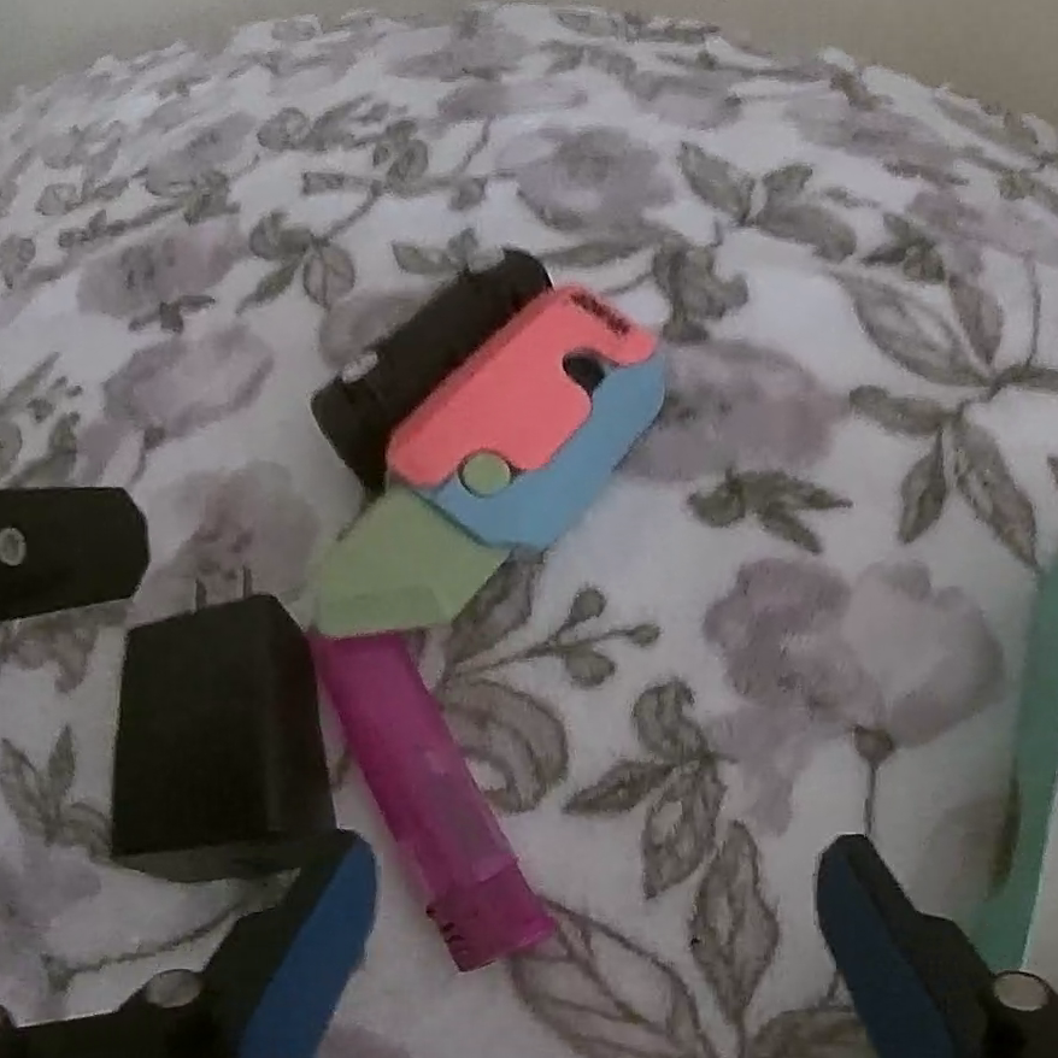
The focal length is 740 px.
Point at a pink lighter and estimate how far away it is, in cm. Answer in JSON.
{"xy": [439, 817], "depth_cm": 13.9}
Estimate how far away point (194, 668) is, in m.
0.133
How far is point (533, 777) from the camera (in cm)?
15.1
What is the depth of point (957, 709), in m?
0.153
